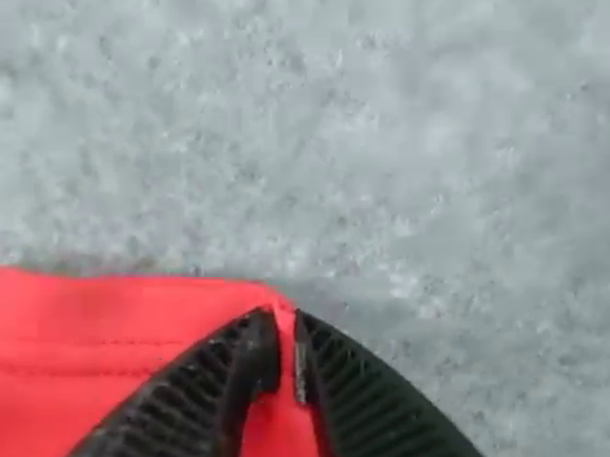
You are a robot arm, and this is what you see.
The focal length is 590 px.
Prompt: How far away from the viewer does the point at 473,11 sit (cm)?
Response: 14.3 centimetres

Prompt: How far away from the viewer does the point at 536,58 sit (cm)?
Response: 14.4 centimetres

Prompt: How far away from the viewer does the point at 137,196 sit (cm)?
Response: 13.0 centimetres

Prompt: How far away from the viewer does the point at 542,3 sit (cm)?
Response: 14.5 centimetres

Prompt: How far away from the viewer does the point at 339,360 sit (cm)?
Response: 11.1 centimetres

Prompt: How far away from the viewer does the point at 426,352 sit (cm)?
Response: 13.8 centimetres

